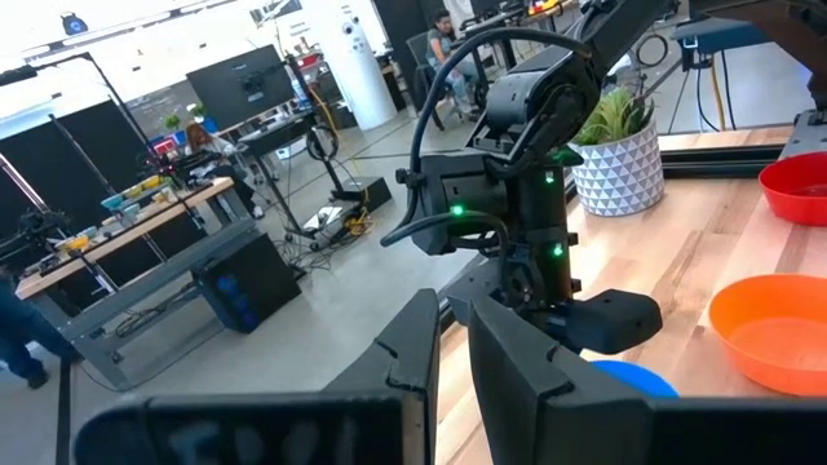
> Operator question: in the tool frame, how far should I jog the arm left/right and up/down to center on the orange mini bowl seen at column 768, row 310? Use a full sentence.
It's 13.0 in right and 5.9 in down in the gripper's frame.
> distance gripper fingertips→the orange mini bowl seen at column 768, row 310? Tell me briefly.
17.6 in.
